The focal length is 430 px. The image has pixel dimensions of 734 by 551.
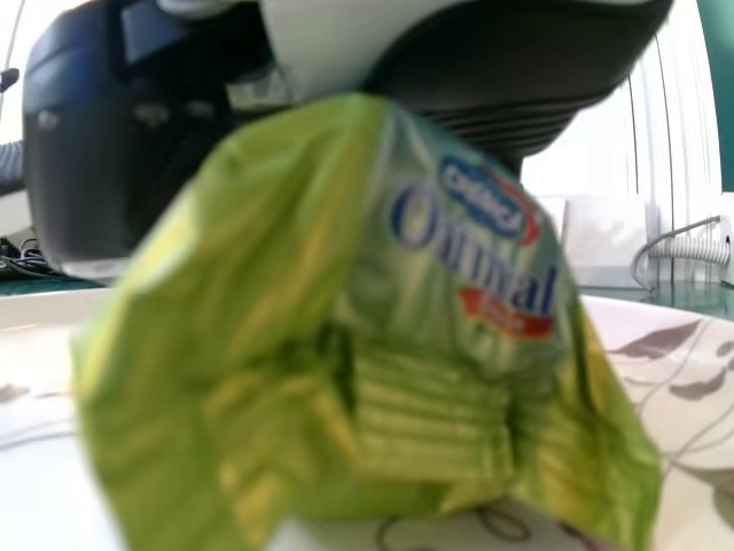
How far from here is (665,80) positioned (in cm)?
43.8

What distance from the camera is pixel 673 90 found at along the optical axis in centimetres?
43.7
